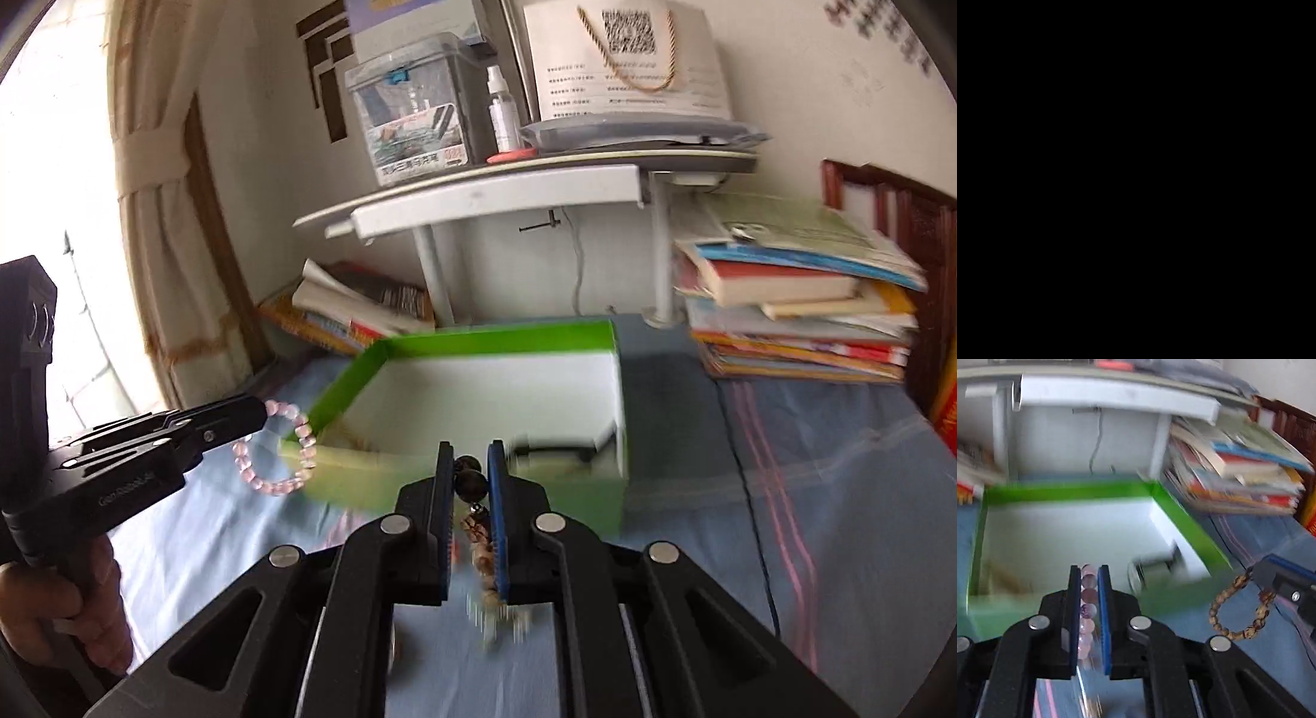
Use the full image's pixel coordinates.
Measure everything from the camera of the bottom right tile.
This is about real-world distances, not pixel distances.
The direct distance between the spot at pixel (1245, 462) and the spot at pixel (1004, 586) works out to 42 cm.
Measured from the camera, the farther of the spot at pixel (1134, 420) and the spot at pixel (1004, 586) is the spot at pixel (1134, 420).
Relative to the camera, the spot at pixel (1097, 687) sits at a depth of 22 cm.
Along the camera's viewing axis, the spot at pixel (1245, 462) is 42 cm out.
Checking the spot at pixel (1030, 401) against the spot at pixel (1235, 549), the farther from the camera turns out to be the spot at pixel (1235, 549).
The real-world distance between the spot at pixel (1030, 401) and the spot at pixel (1097, 687) is approximately 29 cm.
